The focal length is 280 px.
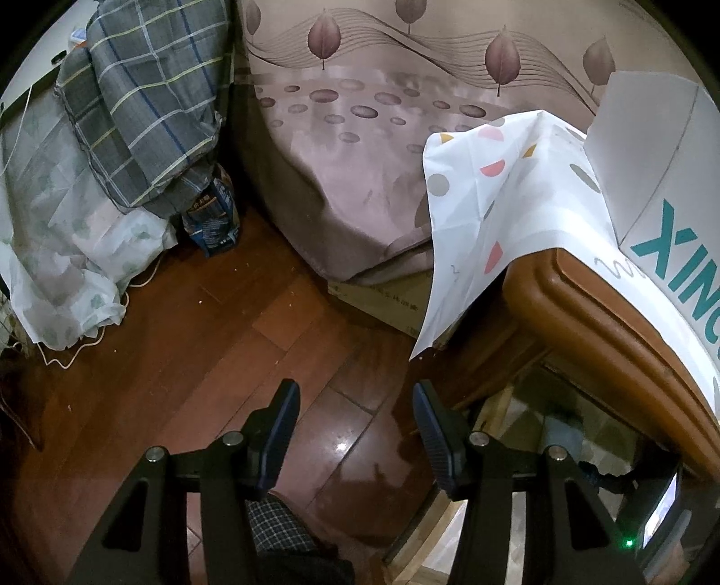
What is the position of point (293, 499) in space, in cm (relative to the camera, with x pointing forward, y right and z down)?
(42.1, -11.8, 35.4)

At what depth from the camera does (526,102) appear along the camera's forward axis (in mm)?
273

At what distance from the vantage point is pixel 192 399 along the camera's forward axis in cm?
50.5

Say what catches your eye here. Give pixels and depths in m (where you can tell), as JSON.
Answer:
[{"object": "nightstand", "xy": [599, 333]}, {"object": "wooden floor", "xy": [189, 342], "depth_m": 0.576}, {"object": "bed", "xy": [360, 180], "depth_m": 0.430}]

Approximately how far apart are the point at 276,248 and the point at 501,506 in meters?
0.77

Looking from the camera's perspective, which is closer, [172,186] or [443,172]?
[443,172]

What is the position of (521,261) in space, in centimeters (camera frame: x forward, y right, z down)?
(10.5, 7.3, -2.2)

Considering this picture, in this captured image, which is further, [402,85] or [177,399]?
[177,399]

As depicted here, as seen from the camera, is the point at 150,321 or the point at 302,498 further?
the point at 150,321

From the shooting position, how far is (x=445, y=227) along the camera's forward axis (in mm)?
342

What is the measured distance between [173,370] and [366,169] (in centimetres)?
59.2

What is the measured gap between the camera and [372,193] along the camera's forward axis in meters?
0.43

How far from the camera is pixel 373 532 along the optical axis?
0.39 m

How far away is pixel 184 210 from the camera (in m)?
0.56

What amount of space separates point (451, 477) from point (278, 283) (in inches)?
25.72

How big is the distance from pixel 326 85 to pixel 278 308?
1.594 feet

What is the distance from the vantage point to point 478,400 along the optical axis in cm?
24.3

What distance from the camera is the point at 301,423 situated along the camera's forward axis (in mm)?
499
